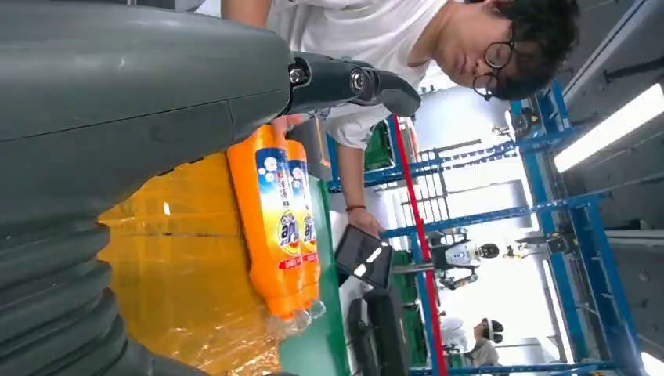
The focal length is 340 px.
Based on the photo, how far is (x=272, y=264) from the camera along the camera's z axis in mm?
423

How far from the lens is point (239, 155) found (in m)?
0.435
